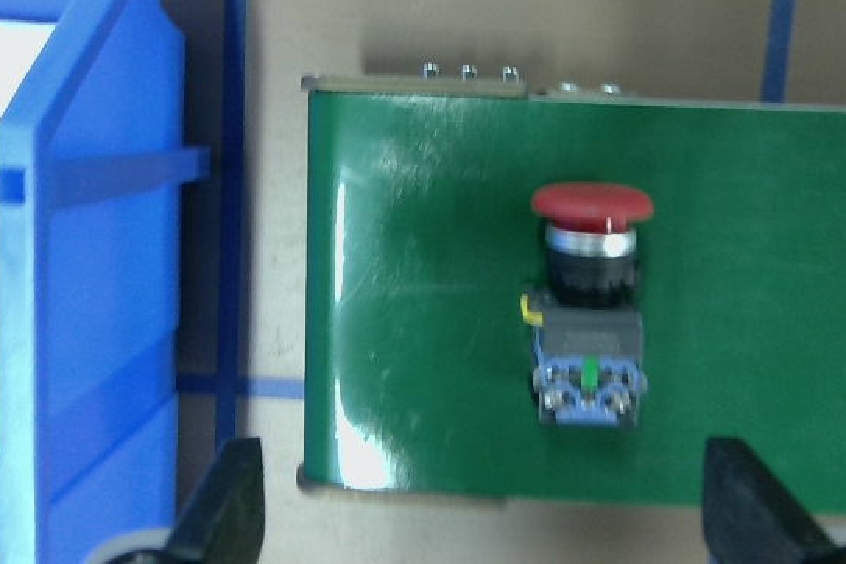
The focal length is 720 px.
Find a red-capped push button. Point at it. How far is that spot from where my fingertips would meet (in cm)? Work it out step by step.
Where the fingertips would meet: at (490, 452), depth ≈ 16.0 cm
Red-capped push button: at (577, 206), depth ≈ 24.7 cm
Ahead = object depth − fingertip depth = 24.7 − 16.0 = 8.7 cm
Right of the fingertips ≈ 3.7 cm
Down from the fingertips ≈ -5.3 cm
Total distance = √(ahead² + right² + down²) = √(8.7² + 3.7² + (-5.3)²) = 10.8 cm
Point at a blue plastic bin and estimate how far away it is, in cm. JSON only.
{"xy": [92, 158], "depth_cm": 22.6}
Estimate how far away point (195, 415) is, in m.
0.348
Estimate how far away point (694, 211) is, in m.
0.259
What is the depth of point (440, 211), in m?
0.261
